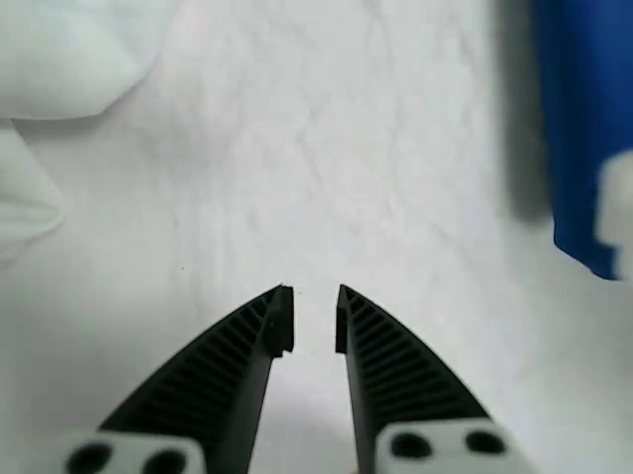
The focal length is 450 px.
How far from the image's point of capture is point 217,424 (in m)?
0.083

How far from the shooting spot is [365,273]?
7.63 inches

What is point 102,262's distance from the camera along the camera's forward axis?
19.6cm

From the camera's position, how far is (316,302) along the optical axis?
0.653 ft

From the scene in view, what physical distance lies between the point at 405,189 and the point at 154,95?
105 millimetres

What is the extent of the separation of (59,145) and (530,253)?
0.199 metres

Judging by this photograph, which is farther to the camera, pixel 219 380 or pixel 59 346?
pixel 59 346

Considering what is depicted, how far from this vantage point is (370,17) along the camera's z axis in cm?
16.3

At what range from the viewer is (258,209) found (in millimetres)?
187

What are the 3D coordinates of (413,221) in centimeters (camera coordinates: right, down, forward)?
(4.1, -0.6, 18.6)

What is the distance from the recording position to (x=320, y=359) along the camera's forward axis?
0.682ft

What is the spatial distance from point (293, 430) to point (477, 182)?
146 millimetres

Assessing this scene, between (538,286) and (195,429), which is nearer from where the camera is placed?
(195,429)

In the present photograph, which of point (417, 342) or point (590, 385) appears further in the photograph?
point (590, 385)

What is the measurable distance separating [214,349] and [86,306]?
12.8 centimetres

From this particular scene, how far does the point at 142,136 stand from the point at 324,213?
79 millimetres

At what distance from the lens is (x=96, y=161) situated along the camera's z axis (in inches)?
7.19

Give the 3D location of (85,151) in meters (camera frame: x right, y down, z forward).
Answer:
(-0.093, -0.034, 0.182)

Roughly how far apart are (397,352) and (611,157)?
10.1 centimetres

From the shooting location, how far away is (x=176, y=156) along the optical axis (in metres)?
0.181

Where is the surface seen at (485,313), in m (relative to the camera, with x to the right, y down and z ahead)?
(0.075, 0.034, 0.198)
